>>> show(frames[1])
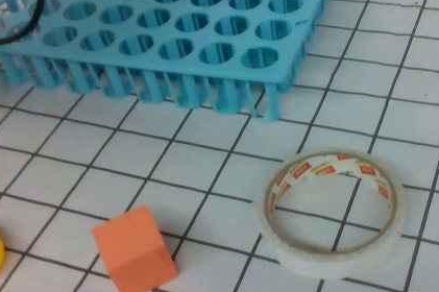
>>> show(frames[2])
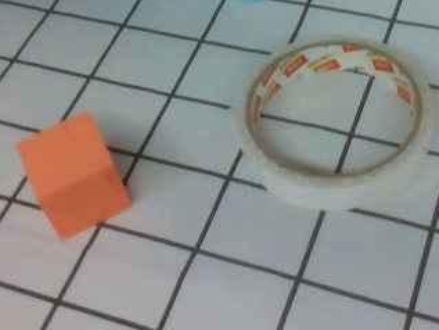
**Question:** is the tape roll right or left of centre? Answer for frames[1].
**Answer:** right

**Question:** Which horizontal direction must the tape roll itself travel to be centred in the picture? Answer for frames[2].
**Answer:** left

